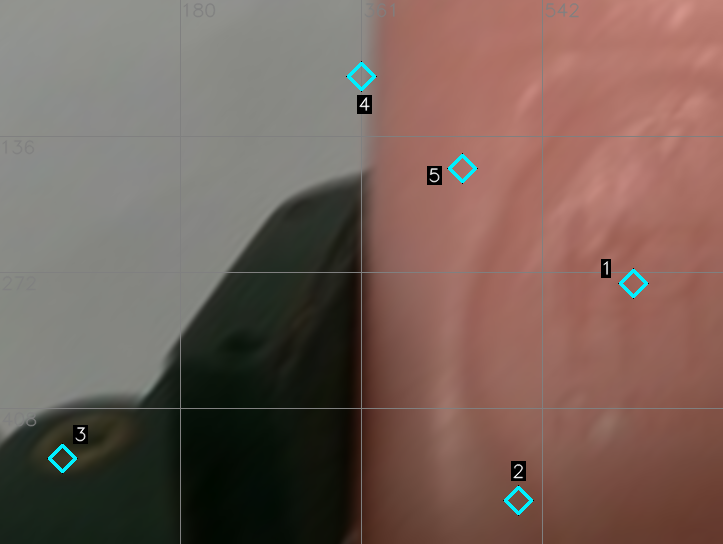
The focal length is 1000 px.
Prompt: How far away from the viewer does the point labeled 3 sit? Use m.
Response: 0.070 m.

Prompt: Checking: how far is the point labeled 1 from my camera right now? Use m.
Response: 0.077 m.

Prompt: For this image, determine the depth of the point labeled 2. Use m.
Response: 0.078 m.

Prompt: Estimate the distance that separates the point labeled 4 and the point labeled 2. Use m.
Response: 0.077 m.

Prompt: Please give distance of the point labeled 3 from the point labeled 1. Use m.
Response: 0.042 m.

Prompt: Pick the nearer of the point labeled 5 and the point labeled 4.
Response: The point labeled 5.

